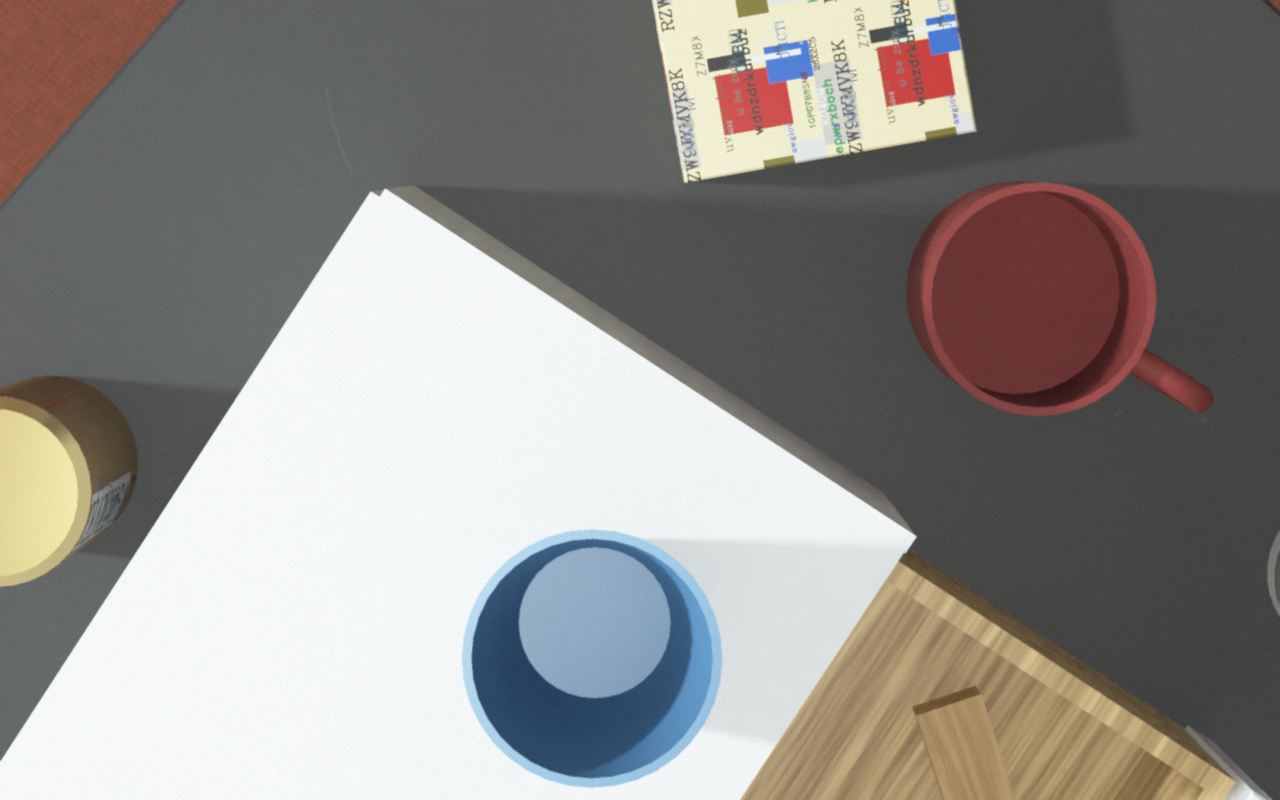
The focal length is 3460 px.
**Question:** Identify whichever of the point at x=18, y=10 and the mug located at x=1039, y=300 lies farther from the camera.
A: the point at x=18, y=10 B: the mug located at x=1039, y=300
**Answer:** A

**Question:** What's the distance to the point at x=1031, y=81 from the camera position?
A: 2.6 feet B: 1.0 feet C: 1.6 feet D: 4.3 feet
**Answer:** D

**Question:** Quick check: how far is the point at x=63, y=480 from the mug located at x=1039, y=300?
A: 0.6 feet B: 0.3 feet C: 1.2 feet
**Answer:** C

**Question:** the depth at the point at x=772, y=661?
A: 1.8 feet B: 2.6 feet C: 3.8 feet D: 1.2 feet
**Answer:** C

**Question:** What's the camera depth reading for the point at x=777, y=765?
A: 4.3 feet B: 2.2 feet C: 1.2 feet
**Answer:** A

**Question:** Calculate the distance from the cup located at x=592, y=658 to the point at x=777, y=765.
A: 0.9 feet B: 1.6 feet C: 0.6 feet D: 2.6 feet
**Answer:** C

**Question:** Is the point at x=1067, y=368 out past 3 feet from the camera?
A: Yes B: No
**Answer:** A

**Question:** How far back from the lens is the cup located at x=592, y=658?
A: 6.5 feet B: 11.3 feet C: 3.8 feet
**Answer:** C

